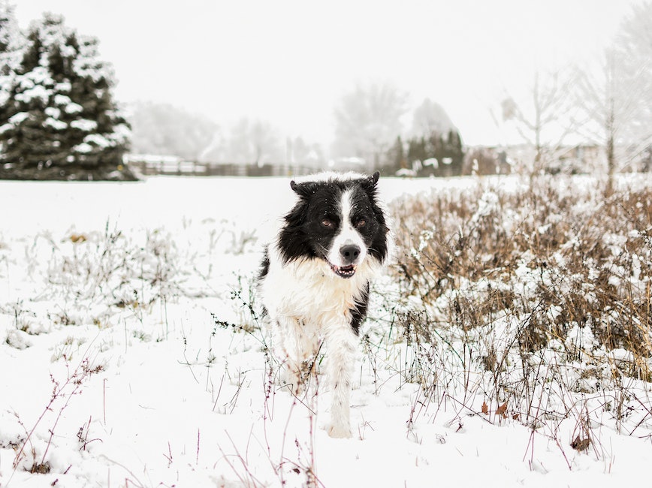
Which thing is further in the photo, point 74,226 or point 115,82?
point 115,82

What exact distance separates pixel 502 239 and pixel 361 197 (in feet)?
10.7

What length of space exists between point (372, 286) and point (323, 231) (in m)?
1.65

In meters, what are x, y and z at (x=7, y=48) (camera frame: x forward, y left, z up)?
(25.58, 18.67, 11.46)

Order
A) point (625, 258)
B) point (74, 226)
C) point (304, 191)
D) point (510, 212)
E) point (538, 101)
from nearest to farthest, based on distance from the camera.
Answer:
1. point (304, 191)
2. point (625, 258)
3. point (510, 212)
4. point (74, 226)
5. point (538, 101)

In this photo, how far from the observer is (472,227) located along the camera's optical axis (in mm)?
5305

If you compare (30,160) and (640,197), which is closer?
(640,197)

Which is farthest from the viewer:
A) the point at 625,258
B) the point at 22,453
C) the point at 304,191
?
the point at 625,258

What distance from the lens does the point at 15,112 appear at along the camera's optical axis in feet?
75.0

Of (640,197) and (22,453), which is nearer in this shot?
(22,453)

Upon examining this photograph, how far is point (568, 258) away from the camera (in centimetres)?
435

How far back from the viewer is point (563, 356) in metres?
3.41

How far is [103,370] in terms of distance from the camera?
3.16m

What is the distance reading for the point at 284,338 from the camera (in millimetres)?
3373

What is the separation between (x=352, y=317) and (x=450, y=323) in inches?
52.3

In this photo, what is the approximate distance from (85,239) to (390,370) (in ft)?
19.3

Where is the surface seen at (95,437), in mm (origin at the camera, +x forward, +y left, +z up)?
(2418, 1274, -1071)

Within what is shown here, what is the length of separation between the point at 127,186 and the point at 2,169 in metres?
7.75

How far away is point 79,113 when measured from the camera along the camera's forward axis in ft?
75.6

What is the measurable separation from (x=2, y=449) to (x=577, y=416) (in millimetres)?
3269

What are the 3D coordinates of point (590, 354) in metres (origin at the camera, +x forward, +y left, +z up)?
(3.16, -1.91, -0.80)

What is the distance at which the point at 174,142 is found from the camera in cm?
7106

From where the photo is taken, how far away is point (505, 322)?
3.61 meters
